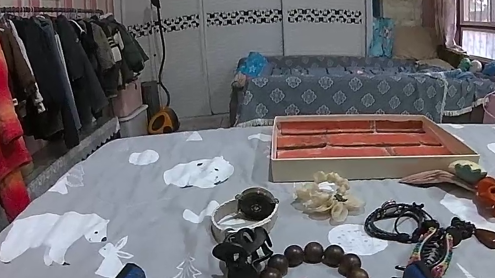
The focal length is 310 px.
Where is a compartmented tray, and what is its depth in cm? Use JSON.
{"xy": [360, 147], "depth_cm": 55.3}
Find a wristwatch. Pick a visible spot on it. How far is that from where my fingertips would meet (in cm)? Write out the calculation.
Where the fingertips would meet: at (271, 260), depth ≈ 13.1 cm
Wristwatch: at (256, 206), depth ≈ 35.7 cm
Forward = object depth - fingertip depth = 35.7 - 13.1 = 22.6 cm
Right of the fingertips ≈ -1.7 cm
Down from the fingertips ≈ -0.3 cm
Straight-line distance = sqrt(forward^2 + right^2 + down^2) = sqrt(22.6^2 + (-1.7)^2 + (-0.3)^2) = 22.7 cm
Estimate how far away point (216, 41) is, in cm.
339.3
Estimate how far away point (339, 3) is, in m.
3.254
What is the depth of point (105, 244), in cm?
31.3
